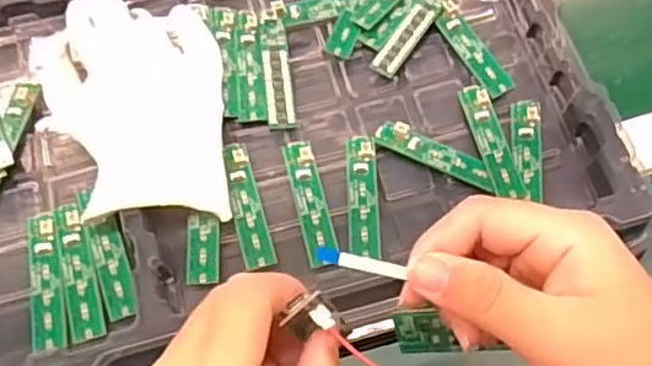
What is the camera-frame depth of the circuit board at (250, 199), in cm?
40.3
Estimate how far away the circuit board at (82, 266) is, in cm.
38.2
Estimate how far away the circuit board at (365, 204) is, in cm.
40.5
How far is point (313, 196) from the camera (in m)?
0.401
